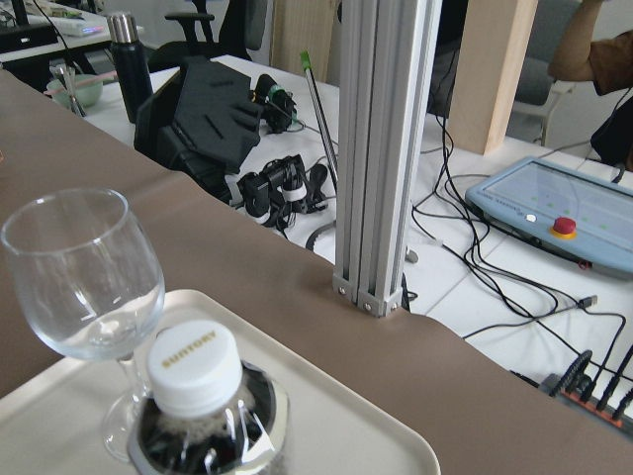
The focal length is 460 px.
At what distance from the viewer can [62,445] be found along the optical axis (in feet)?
1.169

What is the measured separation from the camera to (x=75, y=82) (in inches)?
44.93

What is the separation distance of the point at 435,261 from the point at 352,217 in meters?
0.344

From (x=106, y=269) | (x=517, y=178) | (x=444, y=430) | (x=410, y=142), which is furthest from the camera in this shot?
(x=517, y=178)

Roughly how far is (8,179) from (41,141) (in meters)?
0.153

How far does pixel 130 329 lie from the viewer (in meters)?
0.263

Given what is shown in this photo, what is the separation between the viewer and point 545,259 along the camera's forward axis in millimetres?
707

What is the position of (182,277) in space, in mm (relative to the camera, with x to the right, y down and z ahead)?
(-155, 47, 522)

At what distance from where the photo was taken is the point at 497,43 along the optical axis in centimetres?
84.8

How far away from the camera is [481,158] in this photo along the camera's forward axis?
99.3cm

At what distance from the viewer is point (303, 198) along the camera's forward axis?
0.727 metres

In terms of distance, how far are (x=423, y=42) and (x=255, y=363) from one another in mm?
303

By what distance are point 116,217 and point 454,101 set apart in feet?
2.779

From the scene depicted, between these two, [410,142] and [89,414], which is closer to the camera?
[410,142]

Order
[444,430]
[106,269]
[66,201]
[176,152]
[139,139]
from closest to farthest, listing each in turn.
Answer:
[106,269] < [66,201] < [444,430] < [176,152] < [139,139]

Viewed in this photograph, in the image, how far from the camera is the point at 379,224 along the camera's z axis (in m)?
0.396

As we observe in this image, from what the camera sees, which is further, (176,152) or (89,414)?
(176,152)

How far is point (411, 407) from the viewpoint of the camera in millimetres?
389

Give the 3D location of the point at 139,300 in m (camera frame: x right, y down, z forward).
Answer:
(-0.101, 0.036, 0.259)

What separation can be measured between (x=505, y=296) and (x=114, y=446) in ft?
1.701

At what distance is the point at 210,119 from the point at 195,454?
70.1 centimetres

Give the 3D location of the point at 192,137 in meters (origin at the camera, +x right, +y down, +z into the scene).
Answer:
(-0.208, -0.164, 0.758)

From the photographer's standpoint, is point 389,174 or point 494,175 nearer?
point 389,174
